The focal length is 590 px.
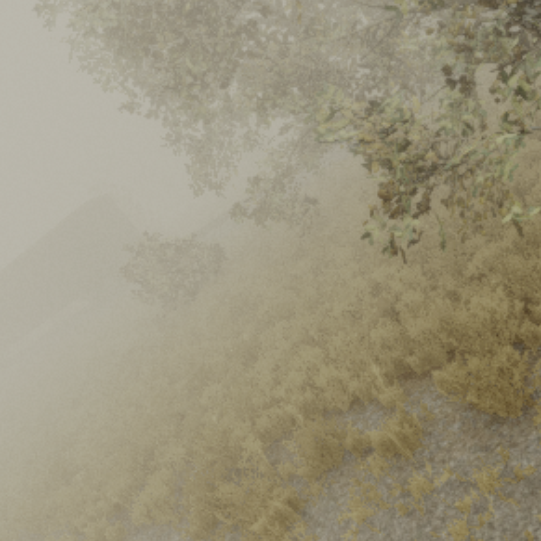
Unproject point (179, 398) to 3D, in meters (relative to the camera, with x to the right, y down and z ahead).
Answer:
(-1.88, 2.64, 12.83)

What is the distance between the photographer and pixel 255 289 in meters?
15.5

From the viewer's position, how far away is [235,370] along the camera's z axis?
11950 millimetres

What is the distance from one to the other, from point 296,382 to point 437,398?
9.06ft

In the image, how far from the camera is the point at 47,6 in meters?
10.2

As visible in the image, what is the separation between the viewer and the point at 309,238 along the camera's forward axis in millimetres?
16927

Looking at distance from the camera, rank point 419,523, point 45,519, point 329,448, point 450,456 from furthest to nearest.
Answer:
point 45,519 → point 329,448 → point 450,456 → point 419,523

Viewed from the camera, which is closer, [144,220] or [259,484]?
[259,484]

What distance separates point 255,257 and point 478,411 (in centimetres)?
1252

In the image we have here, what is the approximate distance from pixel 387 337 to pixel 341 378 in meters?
0.83

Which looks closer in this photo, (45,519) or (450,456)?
(450,456)

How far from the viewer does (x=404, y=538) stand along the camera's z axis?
5507 millimetres

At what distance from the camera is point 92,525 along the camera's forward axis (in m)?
9.56

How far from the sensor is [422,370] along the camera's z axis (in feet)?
25.4

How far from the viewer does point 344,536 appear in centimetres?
599

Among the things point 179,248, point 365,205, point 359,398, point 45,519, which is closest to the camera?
point 359,398

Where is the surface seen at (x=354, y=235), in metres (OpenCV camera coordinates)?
(2.00, -0.87, 13.92)

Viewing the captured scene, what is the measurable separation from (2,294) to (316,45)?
2982cm

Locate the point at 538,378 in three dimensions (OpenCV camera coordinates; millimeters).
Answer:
(2655, 1051, 5850)

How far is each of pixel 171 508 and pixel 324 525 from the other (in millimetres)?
3444

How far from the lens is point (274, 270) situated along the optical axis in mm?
14782

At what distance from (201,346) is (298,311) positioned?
12.1 feet

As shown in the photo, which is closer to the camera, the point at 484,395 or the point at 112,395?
the point at 484,395
